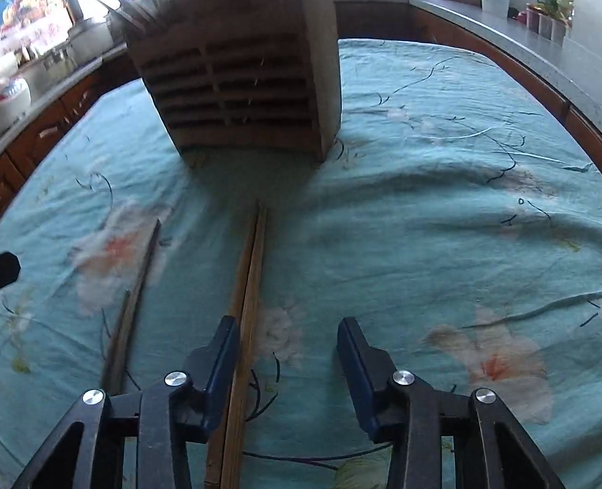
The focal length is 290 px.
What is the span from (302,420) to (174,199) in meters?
0.172

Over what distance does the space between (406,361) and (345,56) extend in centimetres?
40.1

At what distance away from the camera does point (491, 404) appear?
0.196 feet

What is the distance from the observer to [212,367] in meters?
0.081

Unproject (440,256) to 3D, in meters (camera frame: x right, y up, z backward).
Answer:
(0.075, -0.006, -0.142)

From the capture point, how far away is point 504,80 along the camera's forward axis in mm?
289

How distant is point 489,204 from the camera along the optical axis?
0.514 feet

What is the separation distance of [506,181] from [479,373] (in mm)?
140

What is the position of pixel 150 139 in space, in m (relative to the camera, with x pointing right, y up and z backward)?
(-0.164, 0.117, -0.272)

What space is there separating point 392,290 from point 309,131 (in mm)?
118

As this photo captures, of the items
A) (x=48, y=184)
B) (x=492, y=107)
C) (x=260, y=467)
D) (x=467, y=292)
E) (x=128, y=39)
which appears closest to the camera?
(x=260, y=467)

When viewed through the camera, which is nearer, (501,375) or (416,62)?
(501,375)

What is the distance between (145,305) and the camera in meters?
0.146

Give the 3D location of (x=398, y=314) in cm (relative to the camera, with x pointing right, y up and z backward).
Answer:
(4.6, -3.3, -12.7)

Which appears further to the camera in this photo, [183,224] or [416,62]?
[416,62]

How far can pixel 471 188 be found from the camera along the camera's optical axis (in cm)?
16.7

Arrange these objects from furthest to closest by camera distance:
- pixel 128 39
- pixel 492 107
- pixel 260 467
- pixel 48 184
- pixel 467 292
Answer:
pixel 48 184 > pixel 492 107 > pixel 128 39 > pixel 467 292 > pixel 260 467

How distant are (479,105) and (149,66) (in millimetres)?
313

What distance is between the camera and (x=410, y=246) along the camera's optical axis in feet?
0.487

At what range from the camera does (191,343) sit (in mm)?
130

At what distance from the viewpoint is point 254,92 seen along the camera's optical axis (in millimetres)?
172

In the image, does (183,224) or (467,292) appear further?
(183,224)

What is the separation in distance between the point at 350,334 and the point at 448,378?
0.173ft
